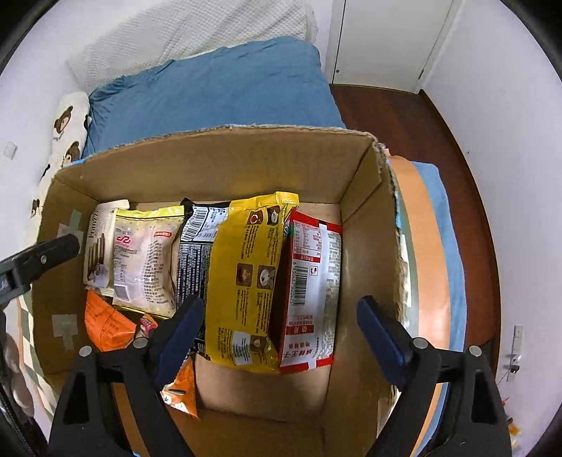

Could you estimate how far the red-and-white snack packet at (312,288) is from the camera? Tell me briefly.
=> Estimated at 18.7 centimetres.
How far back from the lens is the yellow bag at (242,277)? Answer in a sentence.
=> The camera is 17.7 centimetres from the yellow bag at (242,277).
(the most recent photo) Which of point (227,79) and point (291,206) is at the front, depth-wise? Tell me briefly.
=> Closer: point (291,206)
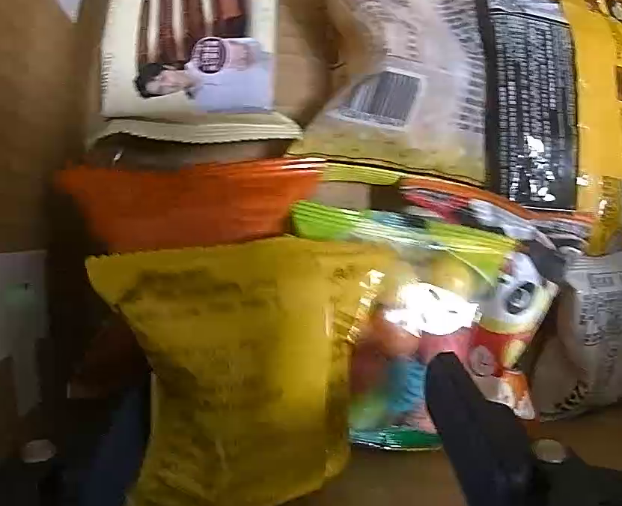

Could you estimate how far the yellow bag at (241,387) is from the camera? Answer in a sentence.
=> Its depth is about 10.6 centimetres.
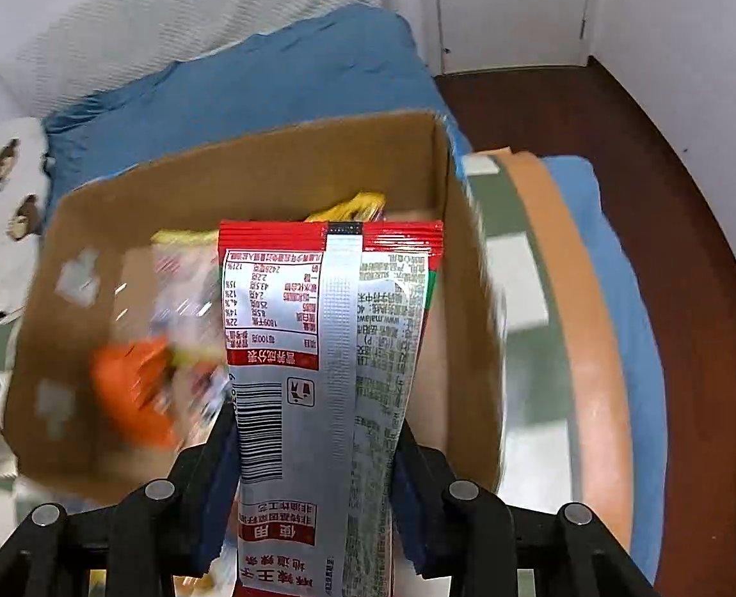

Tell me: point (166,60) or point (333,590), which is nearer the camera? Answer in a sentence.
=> It looks like point (333,590) is nearer.
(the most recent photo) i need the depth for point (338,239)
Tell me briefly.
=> Looks like 9.6 centimetres.
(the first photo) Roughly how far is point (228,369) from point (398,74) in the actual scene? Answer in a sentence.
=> It's about 212.9 centimetres.
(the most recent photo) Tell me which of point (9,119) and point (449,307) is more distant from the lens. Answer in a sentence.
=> Point (9,119) lies farther out.
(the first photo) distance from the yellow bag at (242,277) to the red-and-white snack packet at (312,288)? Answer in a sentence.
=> The distance is about 6.2 centimetres.
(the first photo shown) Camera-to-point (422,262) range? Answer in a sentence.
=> I'd estimate 20.1 centimetres.
